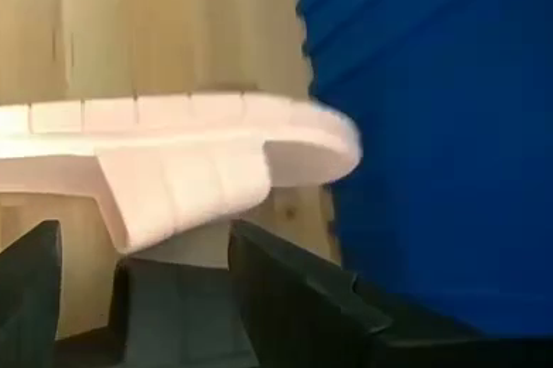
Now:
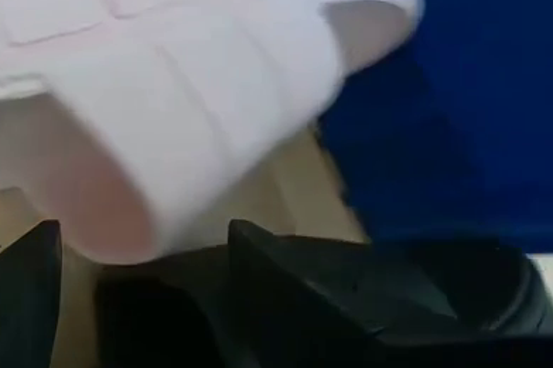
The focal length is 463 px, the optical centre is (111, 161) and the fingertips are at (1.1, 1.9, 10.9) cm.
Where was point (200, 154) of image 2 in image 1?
[159, 208]
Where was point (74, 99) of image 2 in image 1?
[107, 163]
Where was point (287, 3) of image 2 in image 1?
[239, 137]
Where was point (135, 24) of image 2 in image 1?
[147, 133]
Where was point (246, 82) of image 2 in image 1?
[197, 177]
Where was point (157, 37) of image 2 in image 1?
[157, 142]
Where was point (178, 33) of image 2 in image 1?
[169, 142]
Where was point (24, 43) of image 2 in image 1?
[93, 131]
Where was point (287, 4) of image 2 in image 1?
[239, 138]
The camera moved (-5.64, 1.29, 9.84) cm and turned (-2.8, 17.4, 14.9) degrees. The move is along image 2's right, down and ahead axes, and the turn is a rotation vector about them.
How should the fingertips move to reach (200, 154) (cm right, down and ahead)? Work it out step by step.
In image 1: (159, 208)
Lens distortion: small
Corrected for the turn = (159, 208) rotated by (2.8, -17.4, -14.9) degrees = (26, 190)
Parallax in x = 26 - 200 = -174 px
Pixels from centre = 26 - 111 = -85 px
Depth = (focal length · move right - pixels from centre · move ahead) / parallax = (463 · (-5.64) - (-85) · 9.84) / (-174) = (-2611.32 - (-836.4)) / (-174) = -1774.92 / (-174) = 10.2 cm
Right of the camera = (x - centre x) · depth / focal length = (200 - 111) · 10.2 / 463 = 2.0 cm
Down from the camera = (y - centre y) · depth / focal length = (154 - 161) · 10.2 / 463 = -0.2 cm
Offset = (right, down, depth) - fingertips = (2.0, -0.2, 10.2) - (1.1, 1.9, 10.9) = (0.9, -2.1, -0.7) cm
If I closed now, would that point be between the fingertips? no
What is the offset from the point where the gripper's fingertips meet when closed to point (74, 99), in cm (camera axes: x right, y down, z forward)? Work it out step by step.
In image 1: (107, 163)
Lens distortion: small
Corrected for the turn = (107, 163) rotated by (2.8, -17.4, -14.9) degrees = (-39, 160)
Parallax in x = -39 - 74 = -113 px
Pixels from centre = -39 - 111 = -150 px
Depth = (focal length · move right - pixels from centre · move ahead) / parallax = (463 · (-5.64) - (-150) · 9.84) / (-113) = (-2611.32 - (-1476)) / (-113) = -1135.32 / (-113) = 10.0 cm
Right of the camera = (x - centre x) · depth / focal length = (74 - 111) · 10.0 / 463 = -0.8 cm
Down from the camera = (y - centre y) · depth / focal length = (99 - 161) · 10.0 / 463 = -1.3 cm
Offset = (right, down, depth) - fingertips = (-0.8, -1.3, 10.0) - (1.1, 1.9, 10.9) = (-1.9, -3.2, -0.9) cm
If I closed now, would that point be between the fingertips? no
